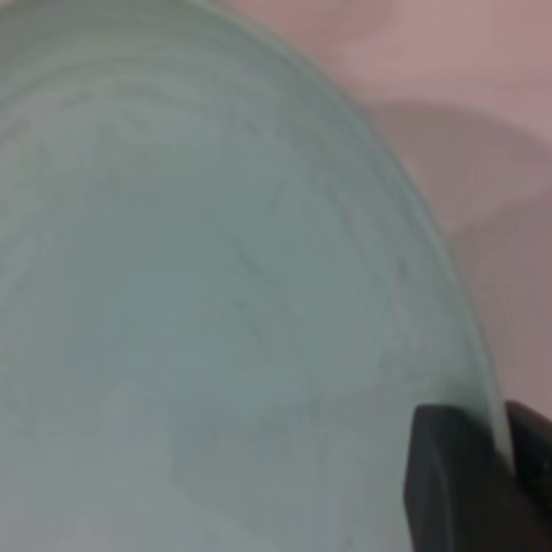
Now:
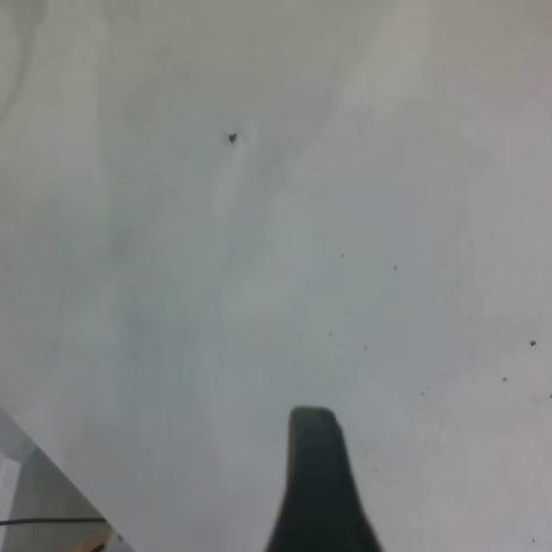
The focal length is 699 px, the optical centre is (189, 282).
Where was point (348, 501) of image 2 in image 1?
on the gripper
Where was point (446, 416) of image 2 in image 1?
out of view
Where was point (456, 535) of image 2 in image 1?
out of view
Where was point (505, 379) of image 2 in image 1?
out of view
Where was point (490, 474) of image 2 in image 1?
out of view
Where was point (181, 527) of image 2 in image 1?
out of view
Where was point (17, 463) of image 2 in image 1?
out of view
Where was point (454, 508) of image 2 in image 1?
out of view
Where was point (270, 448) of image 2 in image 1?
out of view
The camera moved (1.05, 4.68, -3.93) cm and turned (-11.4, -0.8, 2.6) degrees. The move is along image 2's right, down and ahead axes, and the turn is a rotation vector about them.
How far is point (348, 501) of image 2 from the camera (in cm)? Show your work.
Match in image 1: it moves with the camera, so can't triangulate
Estimated depth ≈ 9.4 cm
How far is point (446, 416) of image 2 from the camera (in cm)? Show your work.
Match in image 1: out of view, so can't triangulate
Estimated depth ≈ 26.6 cm
